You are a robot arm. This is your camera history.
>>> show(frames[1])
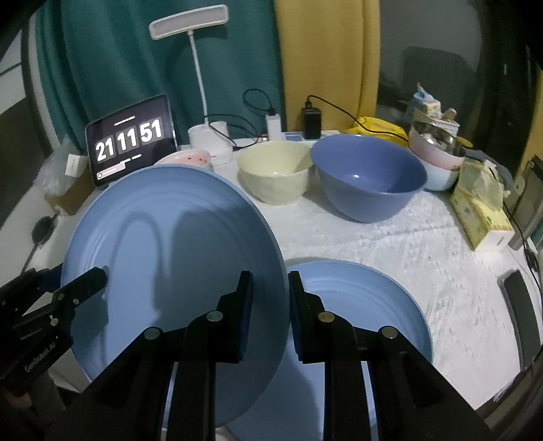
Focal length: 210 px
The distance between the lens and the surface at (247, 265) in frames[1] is 12.9 cm.
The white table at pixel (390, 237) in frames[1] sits 24.7 cm from the camera.
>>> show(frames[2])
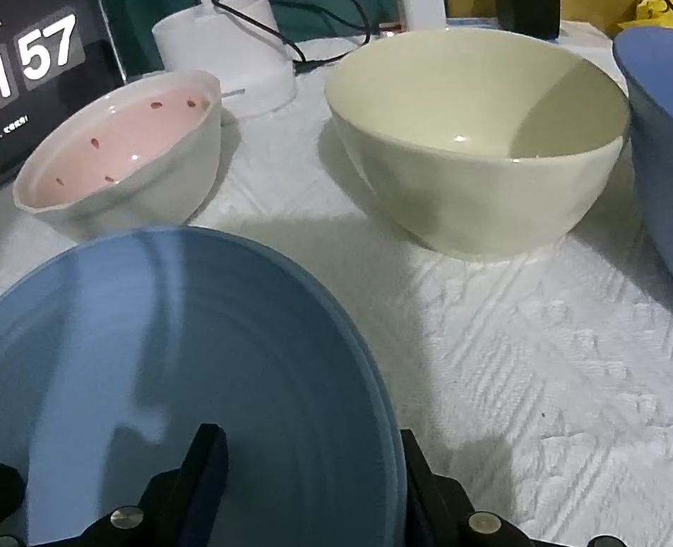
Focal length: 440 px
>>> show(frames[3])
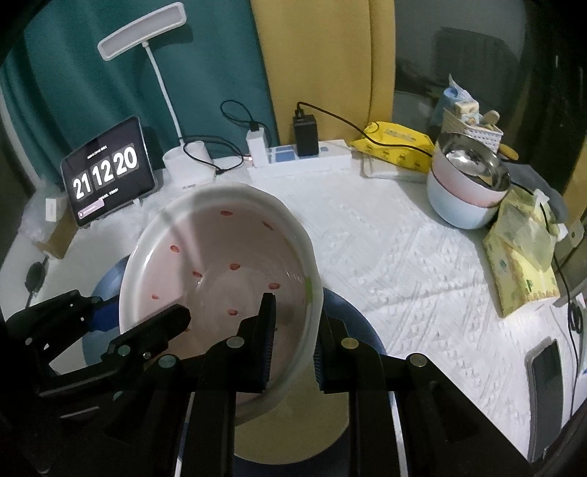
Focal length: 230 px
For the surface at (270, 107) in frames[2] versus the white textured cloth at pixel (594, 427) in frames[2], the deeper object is the surface at (270, 107) in frames[2].
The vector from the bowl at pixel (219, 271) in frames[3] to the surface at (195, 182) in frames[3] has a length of 31.1 cm.
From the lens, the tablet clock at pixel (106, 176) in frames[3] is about 35.0 cm away.
